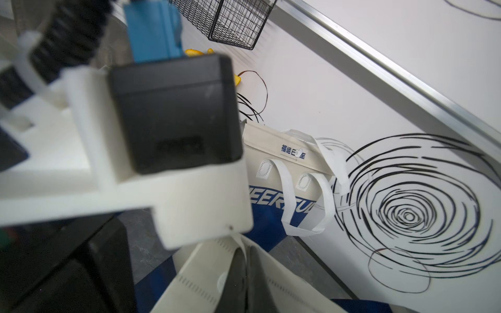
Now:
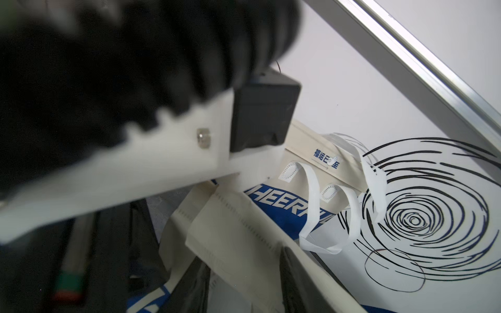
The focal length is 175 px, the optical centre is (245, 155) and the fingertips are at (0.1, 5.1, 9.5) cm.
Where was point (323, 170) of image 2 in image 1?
[293, 162]
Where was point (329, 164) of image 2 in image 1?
[297, 156]
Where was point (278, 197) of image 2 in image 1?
[260, 195]
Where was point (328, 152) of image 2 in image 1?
[293, 146]
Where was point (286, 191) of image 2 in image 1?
[266, 188]
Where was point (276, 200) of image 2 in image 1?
[260, 197]
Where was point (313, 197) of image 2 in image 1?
[287, 187]
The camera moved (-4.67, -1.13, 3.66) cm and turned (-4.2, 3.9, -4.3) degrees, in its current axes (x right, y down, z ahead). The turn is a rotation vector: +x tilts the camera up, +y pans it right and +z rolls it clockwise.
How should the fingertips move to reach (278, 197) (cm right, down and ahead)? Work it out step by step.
Match in image 1: (260, 195)
Lens distortion: small
Without the rotation = (260, 195) rotated by (4.2, -3.9, 4.3) degrees = (245, 182)
Shift in x = 245 - 278 = -33 px
Pixels from centre = 245 - 245 = 0 px
Depth = (focal length * move right - pixels from centre * move ahead) / shift = (175 * (-4.67) - 0 * 3.66) / (-33) = (-817.25 - 0) / (-33) = -817.25 / (-33) = 24.8 cm
Right of the camera ~ 4.6 cm
Down from the camera ~ 5.6 cm
From the fingertips = (right, down, depth) - fingertips = (4.6, 5.6, 24.8) - (0.1, 5.1, 9.5) = (4.5, 0.5, 15.3) cm
Between the fingers? no
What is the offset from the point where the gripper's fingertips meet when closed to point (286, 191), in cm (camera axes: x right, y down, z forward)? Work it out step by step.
Match in image 1: (266, 188)
Lens distortion: small
Without the rotation = (266, 188) rotated by (4.2, -3.9, 4.3) degrees = (252, 176)
Shift in x = 252 - 286 = -34 px
Pixels from centre = 252 - 245 = 7 px
Depth = (focal length * move right - pixels from centre * move ahead) / shift = (175 * (-4.67) - 7 * 3.66) / (-34) = (-817.25 - 25.62) / (-34) = -842.87 / (-34) = 24.8 cm
Right of the camera ~ 5.8 cm
Down from the camera ~ 4.8 cm
From the fingertips = (right, down, depth) - fingertips = (5.8, 4.8, 24.8) - (0.1, 5.1, 9.5) = (5.7, -0.3, 15.3) cm
Between the fingers? no
